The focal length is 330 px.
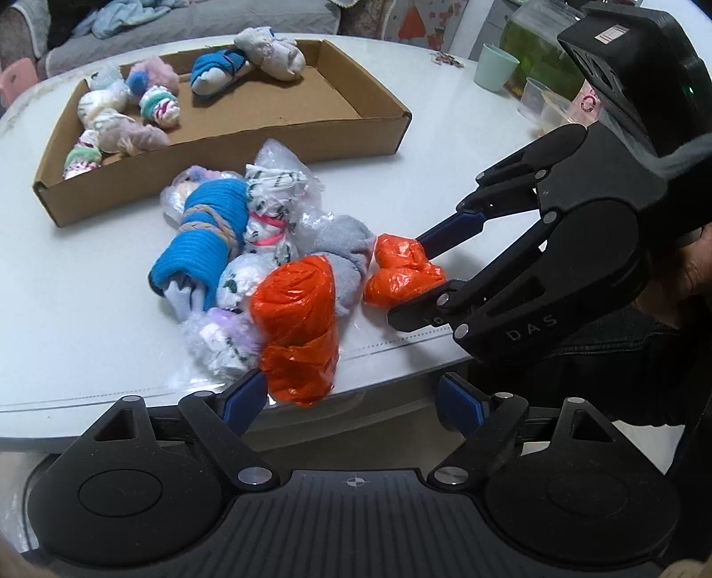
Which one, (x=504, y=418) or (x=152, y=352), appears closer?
(x=504, y=418)

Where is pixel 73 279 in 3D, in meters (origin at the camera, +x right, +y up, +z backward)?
(-0.190, 0.026, -0.162)

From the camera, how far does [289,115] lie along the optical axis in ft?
0.918

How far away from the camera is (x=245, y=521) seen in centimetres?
5.0

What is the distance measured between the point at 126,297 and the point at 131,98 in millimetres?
239

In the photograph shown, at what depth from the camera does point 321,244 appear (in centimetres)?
18.3

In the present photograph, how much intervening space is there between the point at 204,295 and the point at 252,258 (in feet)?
0.100

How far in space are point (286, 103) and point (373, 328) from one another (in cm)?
26.0

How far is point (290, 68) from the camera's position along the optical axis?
0.291 m

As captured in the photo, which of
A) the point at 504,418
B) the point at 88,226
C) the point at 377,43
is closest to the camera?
the point at 504,418

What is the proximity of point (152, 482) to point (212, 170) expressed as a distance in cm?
21.3

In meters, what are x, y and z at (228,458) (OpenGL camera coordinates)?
(-0.030, -0.032, -0.069)

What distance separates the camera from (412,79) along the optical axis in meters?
0.403

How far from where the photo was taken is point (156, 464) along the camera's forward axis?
0.060 meters

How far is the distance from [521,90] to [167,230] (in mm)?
646

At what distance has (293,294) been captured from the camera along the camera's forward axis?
0.133 m

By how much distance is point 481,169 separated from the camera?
0.317 metres

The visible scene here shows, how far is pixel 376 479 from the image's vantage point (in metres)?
0.065

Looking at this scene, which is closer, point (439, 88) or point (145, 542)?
point (145, 542)

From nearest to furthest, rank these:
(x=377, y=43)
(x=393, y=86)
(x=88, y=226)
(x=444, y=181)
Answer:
1. (x=88, y=226)
2. (x=444, y=181)
3. (x=393, y=86)
4. (x=377, y=43)

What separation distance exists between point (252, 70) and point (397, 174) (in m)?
0.246

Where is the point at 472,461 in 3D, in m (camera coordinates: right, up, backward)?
(0.025, -0.032, -0.068)

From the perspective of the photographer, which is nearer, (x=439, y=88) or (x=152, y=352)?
(x=152, y=352)
